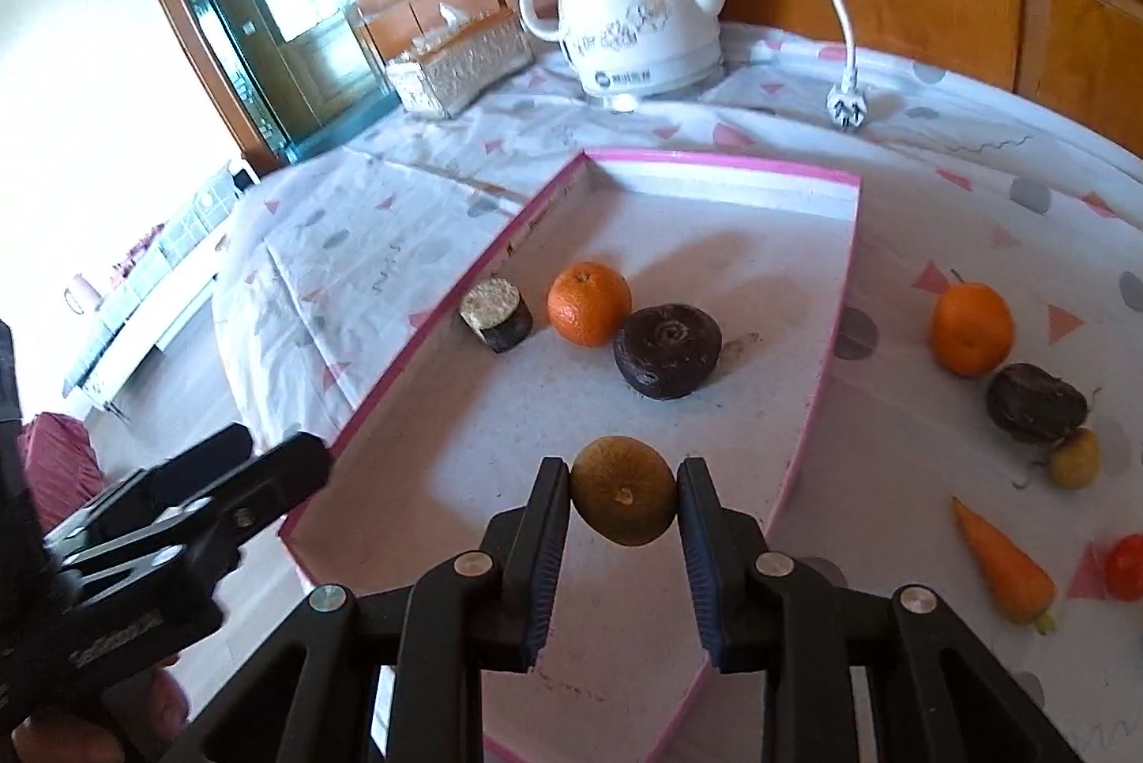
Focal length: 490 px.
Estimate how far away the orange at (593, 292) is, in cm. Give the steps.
Actual span ≈ 3.9 cm
Opposite edges: (563, 337), (611, 267)
Span in pixels = √((611 - 563)² + (337 - 267)²) = 85 px
Distance from the camera = focal length · actual span / span in pixels = 490 · 3.9 / 85 = 22.5 cm
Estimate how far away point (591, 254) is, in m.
0.28
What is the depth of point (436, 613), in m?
0.06
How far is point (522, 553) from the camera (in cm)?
8.2
